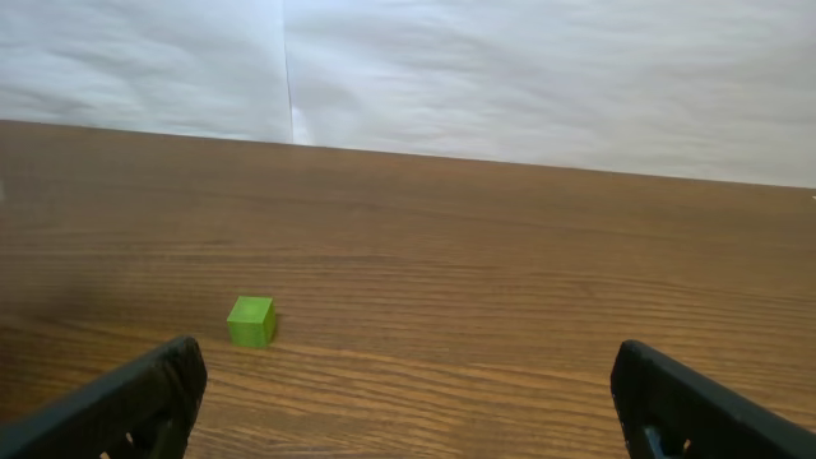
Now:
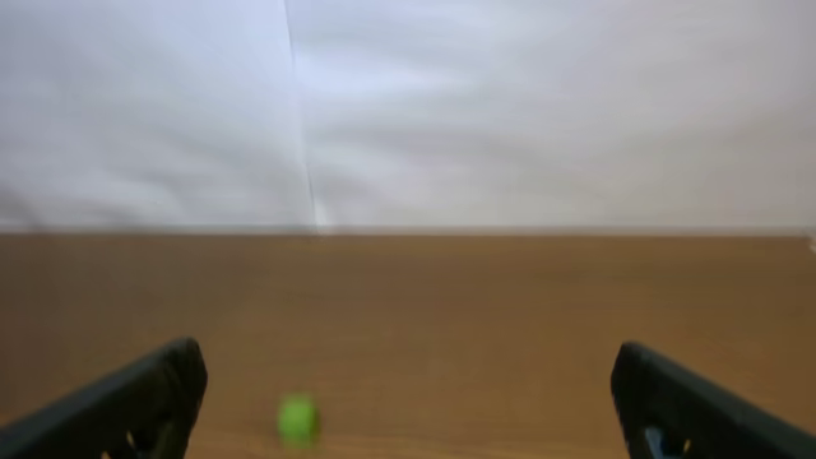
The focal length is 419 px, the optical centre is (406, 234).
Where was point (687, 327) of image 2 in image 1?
[689, 261]
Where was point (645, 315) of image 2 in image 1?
[645, 247]
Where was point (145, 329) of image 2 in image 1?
[86, 222]
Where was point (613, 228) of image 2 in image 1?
[614, 166]
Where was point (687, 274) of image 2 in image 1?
[689, 214]
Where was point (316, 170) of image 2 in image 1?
[296, 70]
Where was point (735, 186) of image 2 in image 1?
[748, 128]
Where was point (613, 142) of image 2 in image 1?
[628, 64]
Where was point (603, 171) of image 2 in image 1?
[612, 98]
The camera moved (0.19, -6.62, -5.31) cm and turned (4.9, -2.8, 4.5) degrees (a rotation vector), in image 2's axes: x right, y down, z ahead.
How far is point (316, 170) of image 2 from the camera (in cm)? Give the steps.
Same point in image 1: (296, 70)
Lens distortion: small
With the camera's turn undone = (296, 70) rotated by (-4.9, 2.8, -4.5) degrees = (310, 120)
Disparity in y = 120 - 170 = -50 px
Pixels from centre = 120 - 234 = -114 px
Depth = (focal length × move down - pixels from centre × move ahead) / disparity = (419 × (-6.62) - (-114) × (-5.31)) / (-50) = (-2773.78 - 605.34) / (-50) = -3379.12 / (-50) = 67.6 cm
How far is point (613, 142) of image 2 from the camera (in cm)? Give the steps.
Same point in image 1: (628, 64)
Lens distortion: small
With the camera's turn undone = (628, 64) rotated by (-4.9, 2.8, -4.5) degrees = (634, 83)
Disparity in y = 83 - 142 = -59 px
Pixels from centre = 83 - 234 = -151 px
Depth = (focal length × move down - pixels from centre × move ahead) / disparity = (419 × (-6.62) - (-151) × (-5.31)) / (-59) = (-2773.78 - 801.81) / (-59) = -3575.59 / (-59) = 60.6 cm
